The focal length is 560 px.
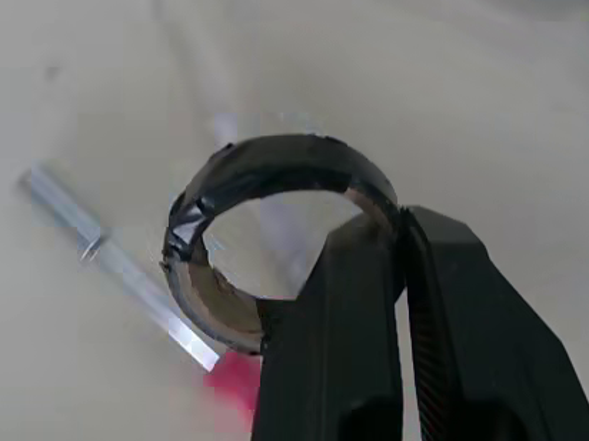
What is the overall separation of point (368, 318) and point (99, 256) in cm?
14.8

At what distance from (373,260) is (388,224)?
13mm

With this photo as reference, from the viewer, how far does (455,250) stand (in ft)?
0.249

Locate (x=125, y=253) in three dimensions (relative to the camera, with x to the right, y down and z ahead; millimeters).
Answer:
(-57, 11, 196)

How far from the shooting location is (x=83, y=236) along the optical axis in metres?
0.195

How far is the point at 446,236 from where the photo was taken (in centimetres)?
7.9

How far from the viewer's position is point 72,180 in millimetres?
199

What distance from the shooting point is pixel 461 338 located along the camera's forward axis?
0.064m

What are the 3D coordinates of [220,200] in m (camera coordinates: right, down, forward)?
(-0.010, -0.003, 0.082)

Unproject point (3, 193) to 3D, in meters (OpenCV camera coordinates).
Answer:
(-0.097, -0.009, 0.197)

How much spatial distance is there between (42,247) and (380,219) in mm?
146

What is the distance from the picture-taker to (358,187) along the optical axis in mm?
84

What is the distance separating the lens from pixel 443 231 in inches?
3.19

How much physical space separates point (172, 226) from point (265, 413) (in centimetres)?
3.3

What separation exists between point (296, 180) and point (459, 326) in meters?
0.031

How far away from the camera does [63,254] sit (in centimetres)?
19.6

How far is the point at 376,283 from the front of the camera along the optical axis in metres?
0.072
